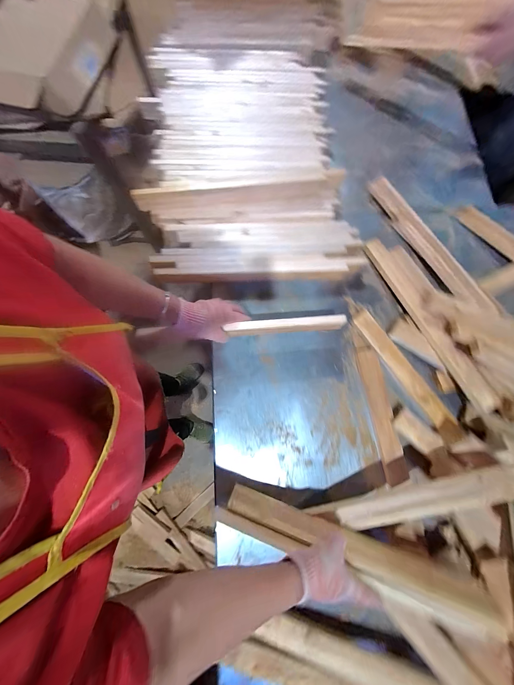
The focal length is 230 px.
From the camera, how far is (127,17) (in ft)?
2.998

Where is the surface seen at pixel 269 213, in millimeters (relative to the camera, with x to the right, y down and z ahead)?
(35, -361, 637)

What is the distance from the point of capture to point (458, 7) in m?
0.614

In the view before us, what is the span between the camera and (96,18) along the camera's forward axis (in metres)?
0.785

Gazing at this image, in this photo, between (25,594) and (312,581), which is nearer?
(25,594)

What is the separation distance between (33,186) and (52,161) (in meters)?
0.151

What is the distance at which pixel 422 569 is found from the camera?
44.4 cm

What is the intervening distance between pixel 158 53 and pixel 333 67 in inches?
24.58

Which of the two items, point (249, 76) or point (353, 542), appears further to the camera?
point (249, 76)

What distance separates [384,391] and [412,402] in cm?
7.0

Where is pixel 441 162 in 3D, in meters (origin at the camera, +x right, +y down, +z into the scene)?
(0.625, -0.607, 0.766)

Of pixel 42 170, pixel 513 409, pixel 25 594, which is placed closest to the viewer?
pixel 25 594

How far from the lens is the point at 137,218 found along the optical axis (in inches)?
46.01

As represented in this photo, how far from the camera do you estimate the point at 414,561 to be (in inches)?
17.79

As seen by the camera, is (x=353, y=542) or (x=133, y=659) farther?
(x=353, y=542)

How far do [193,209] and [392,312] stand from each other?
629 millimetres

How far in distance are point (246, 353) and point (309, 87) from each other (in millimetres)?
918

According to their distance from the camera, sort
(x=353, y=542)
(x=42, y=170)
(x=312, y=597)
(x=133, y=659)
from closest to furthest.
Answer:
(x=133, y=659) < (x=312, y=597) < (x=353, y=542) < (x=42, y=170)

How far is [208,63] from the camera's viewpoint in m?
0.783

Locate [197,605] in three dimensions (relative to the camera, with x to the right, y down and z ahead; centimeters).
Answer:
(-7.6, 33.4, 28.9)

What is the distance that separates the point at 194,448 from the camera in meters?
1.292

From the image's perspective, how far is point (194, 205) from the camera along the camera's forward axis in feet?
2.070

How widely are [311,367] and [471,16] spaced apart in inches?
40.42
